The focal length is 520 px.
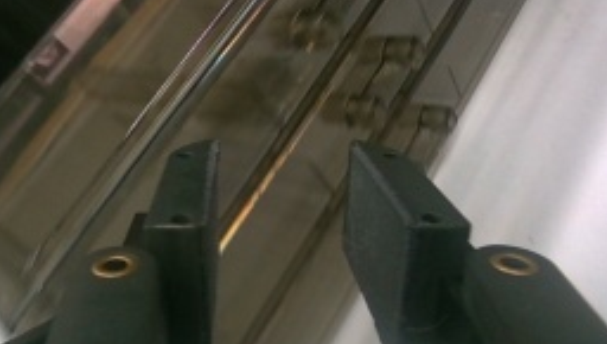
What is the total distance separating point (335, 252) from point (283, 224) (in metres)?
0.03

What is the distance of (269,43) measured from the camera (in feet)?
0.46

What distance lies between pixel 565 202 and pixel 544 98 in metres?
0.05

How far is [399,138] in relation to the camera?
7.28 inches

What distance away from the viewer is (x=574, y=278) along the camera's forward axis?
16.0 cm

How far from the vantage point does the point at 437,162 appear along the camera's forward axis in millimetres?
210

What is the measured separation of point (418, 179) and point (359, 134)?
0.08m

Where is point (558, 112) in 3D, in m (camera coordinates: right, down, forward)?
(0.092, -0.021, 0.198)

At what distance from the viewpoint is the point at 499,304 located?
6.8cm

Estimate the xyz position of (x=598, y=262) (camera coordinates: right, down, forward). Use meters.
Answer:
(0.086, 0.027, 0.159)

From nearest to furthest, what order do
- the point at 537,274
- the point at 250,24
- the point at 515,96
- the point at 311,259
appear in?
1. the point at 537,274
2. the point at 250,24
3. the point at 311,259
4. the point at 515,96

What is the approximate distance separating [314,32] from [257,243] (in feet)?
0.20

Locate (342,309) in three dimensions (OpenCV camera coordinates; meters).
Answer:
(0.013, 0.049, 0.182)

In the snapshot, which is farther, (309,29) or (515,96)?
(515,96)

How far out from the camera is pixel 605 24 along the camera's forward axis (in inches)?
8.37

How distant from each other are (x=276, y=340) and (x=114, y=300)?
0.10 m

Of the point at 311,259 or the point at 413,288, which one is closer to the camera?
the point at 413,288

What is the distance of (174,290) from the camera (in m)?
0.08

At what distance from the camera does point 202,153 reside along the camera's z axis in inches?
3.99

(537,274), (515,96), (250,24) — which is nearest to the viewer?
(537,274)

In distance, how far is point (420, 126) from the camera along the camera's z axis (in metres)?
0.19

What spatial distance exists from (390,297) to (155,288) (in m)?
0.04
